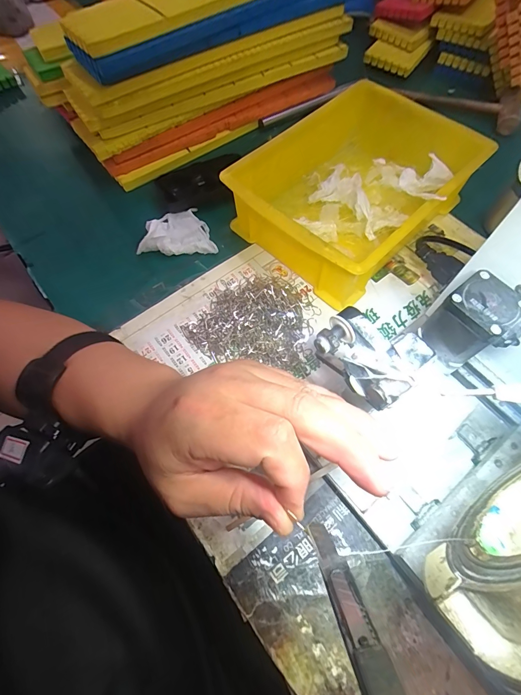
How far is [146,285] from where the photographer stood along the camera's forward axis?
367 millimetres

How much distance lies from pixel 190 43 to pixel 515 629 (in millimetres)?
515

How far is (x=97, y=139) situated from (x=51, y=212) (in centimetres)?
10.7

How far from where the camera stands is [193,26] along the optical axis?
35.2cm

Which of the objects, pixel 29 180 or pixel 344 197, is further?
pixel 29 180

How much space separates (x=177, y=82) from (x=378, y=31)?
0.377 m

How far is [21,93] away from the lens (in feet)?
1.640

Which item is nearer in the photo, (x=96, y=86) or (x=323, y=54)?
(x=96, y=86)

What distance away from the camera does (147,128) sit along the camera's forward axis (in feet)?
1.320

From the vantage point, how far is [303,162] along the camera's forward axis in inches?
15.40

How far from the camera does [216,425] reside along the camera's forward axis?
14.8cm

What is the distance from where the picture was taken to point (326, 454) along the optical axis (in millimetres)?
150

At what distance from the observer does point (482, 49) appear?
496 mm

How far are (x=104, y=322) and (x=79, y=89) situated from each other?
0.816 ft

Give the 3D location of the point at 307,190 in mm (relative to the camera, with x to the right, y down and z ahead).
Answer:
(58, -193, 417)

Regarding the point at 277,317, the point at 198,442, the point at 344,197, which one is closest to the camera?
the point at 198,442

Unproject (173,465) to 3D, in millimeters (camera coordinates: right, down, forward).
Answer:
(-42, 57, 163)

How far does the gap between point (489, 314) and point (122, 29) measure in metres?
0.411

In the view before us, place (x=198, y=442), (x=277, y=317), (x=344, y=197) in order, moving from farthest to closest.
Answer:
(x=344, y=197), (x=277, y=317), (x=198, y=442)

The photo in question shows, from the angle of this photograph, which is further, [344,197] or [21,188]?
[21,188]

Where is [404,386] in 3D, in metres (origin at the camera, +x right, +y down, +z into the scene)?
(0.072, 0.020, 0.168)

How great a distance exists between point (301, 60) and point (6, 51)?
1.685ft

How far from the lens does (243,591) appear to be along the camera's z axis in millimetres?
248
